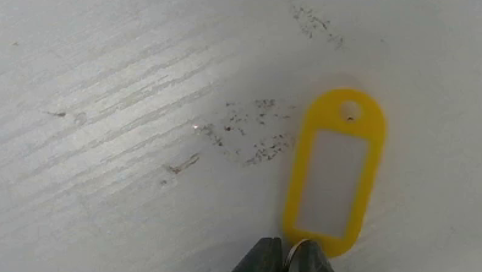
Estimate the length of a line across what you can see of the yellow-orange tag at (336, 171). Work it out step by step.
Real size ≈ 2.3 cm
Edges: (295, 160), (372, 181)
Apparent size = sqrt((372 - 295)^2 + (181 - 160)^2) = 80 px
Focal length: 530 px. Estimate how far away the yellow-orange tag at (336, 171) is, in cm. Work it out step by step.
Depth = focal length * real size / apparent size = 530 * 2.3 / 80 = 15.2 cm
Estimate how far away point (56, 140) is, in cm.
13.9
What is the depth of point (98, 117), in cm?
13.9
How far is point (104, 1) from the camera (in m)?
0.132
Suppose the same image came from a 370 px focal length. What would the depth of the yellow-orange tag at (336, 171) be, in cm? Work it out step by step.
Depth = focal length * real size / apparent size = 370 * 2.3 / 80 = 10.6 cm
